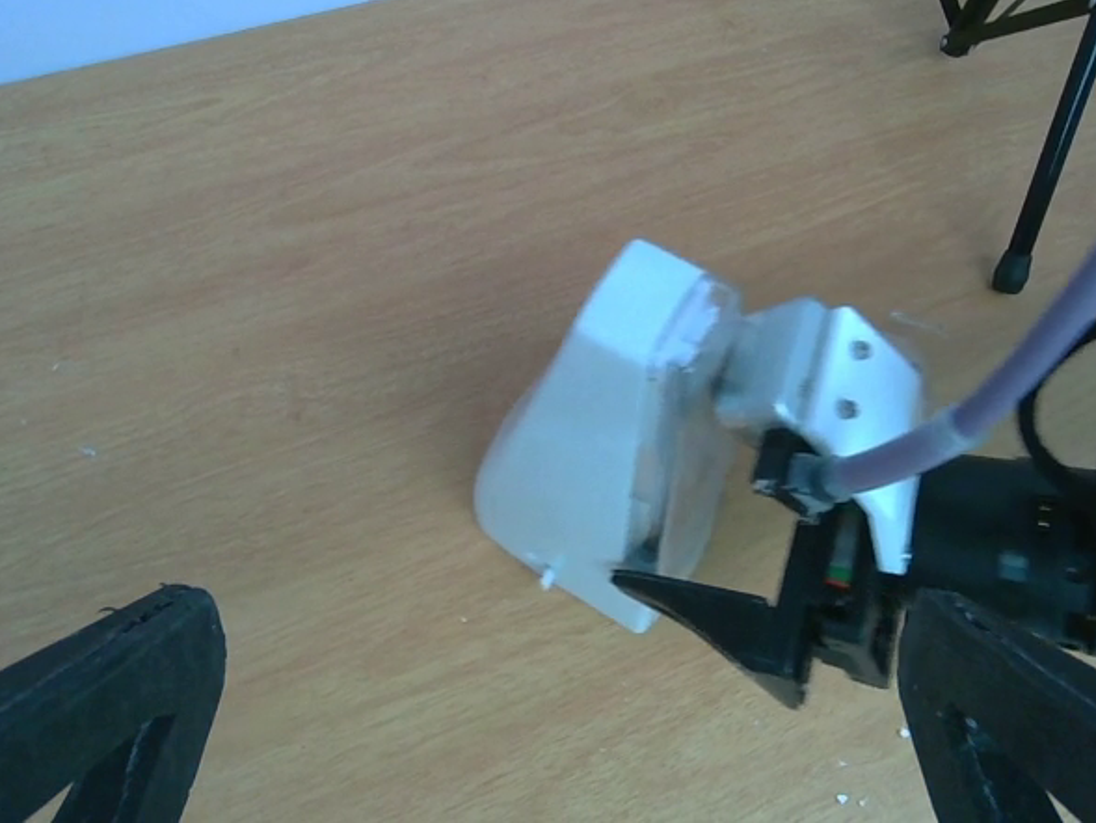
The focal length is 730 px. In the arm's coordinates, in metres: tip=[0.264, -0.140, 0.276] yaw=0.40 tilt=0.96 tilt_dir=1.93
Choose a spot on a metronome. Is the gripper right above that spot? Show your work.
Metronome: at (609, 432)
Where the gripper would land: (533, 729)
Offset right in the image ≈ 0.021 m
Offset up in the image ≈ 0.080 m
Image right, in the arm's axes = (cos(yaw), sin(yaw)) = (cos(0.40), sin(0.40)) = (0.921, 0.389)
Image up, in the arm's axes = (-sin(yaw), cos(yaw)) = (-0.389, 0.921)
Move = offset right × image right + offset up × image up = 0.021 × (0.921, 0.389) + 0.080 × (-0.389, 0.921) = (-0.012, 0.082) m
Target = tip + move = (0.264, -0.140) + (-0.012, 0.082) = (0.252, -0.058) m
Distance to move = √((-0.012)² + 0.082²) = 0.083 m
Lined up (within 0.02 m)? 0.083 ≥ 0.02, so no
